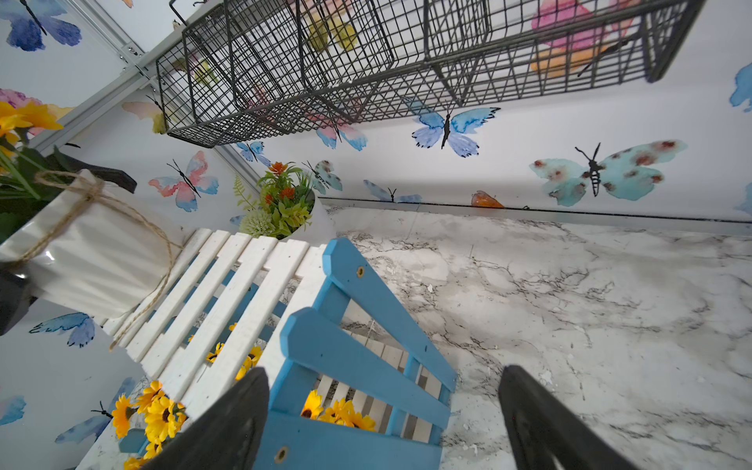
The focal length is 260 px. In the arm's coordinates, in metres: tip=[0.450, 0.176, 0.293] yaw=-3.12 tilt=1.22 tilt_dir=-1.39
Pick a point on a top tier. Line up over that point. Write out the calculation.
Top tier: at (330, 47)
Going straight down, the gripper lands at: (479, 453)
Error right in the picture ~ -0.072 m
Error up in the picture ~ 0.412 m
Picture right, in the arm's axes = (cos(yaw), sin(yaw)) = (cos(-3.12), sin(-3.12)) = (-1.000, -0.022)
Picture up, in the arm's axes = (-sin(yaw), cos(yaw)) = (0.022, -1.000)
Move = error right * picture right + error up * picture up = -0.072 * (-1.000, -0.022) + 0.412 * (0.022, -1.000) = (0.081, -0.410) m
Goal = tip + move = (0.450, 0.176) + (0.081, -0.410) = (0.531, -0.234) m
Length of the move = sqrt(0.081**2 + (-0.410)**2) = 0.418 m
Already lined up (within 0.02 m)? 0.418 >= 0.02, so no
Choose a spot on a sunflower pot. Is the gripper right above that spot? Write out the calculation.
Sunflower pot: at (95, 271)
Going straight down, the gripper lands at: (479, 453)
Error right in the picture ~ -0.214 m
Error up in the picture ~ 0.081 m
Picture right, in the arm's axes = (cos(yaw), sin(yaw)) = (cos(-3.12), sin(-3.12)) = (-1.000, -0.022)
Picture up, in the arm's axes = (-sin(yaw), cos(yaw)) = (0.022, -1.000)
Move = error right * picture right + error up * picture up = -0.214 * (-1.000, -0.022) + 0.081 * (0.022, -1.000) = (0.216, -0.076) m
Goal = tip + move = (0.450, 0.176) + (0.216, -0.076) = (0.666, 0.100) m
Length of the move = sqrt(0.216**2 + (-0.076)**2) = 0.229 m
Lined up (within 0.02 m)? 0.229 >= 0.02, so no
